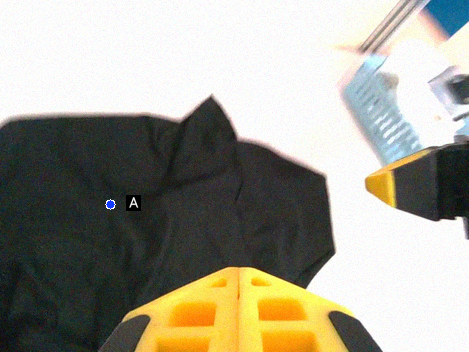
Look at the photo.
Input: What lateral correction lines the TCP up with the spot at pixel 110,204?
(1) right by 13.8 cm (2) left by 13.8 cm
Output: (2)
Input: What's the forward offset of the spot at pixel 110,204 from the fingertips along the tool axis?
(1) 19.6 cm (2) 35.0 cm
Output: (1)
